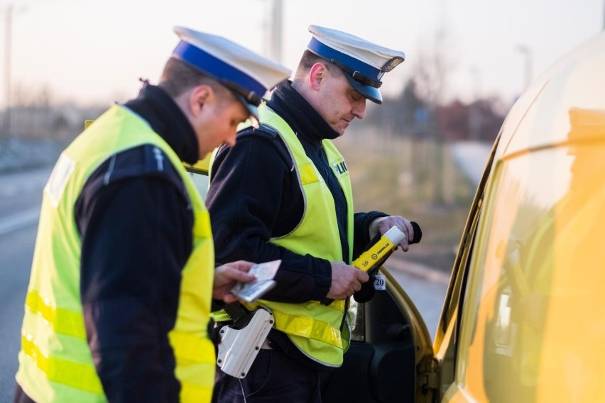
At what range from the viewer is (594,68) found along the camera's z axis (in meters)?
3.82

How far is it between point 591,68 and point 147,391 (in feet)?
4.08

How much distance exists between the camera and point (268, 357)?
18.0 ft

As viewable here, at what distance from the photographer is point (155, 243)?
3.61 metres

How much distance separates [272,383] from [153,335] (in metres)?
1.88

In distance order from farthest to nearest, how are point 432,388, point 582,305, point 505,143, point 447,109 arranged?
point 447,109 → point 432,388 → point 505,143 → point 582,305

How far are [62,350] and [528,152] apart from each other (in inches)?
52.1

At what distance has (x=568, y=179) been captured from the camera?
3716mm

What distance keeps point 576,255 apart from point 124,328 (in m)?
0.96

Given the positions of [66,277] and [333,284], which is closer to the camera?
[66,277]

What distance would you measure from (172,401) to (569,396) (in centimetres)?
89

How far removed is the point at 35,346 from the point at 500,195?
4.75ft

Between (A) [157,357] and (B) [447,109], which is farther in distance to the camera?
(B) [447,109]

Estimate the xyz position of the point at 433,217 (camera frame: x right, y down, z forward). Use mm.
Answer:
(2868, 350, 37028)

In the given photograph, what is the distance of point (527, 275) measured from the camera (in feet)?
13.2

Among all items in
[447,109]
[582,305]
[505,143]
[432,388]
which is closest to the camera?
[582,305]

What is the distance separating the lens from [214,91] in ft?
13.0

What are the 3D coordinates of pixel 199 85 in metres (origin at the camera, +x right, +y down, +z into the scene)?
(-0.24, -0.27, 3.94)

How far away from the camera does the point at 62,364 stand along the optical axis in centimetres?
371

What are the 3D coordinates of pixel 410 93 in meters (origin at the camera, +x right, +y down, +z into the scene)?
(2.91, -2.91, 45.42)

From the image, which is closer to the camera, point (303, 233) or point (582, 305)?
point (582, 305)

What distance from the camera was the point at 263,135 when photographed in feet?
17.9

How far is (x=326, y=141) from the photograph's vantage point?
20.7 ft
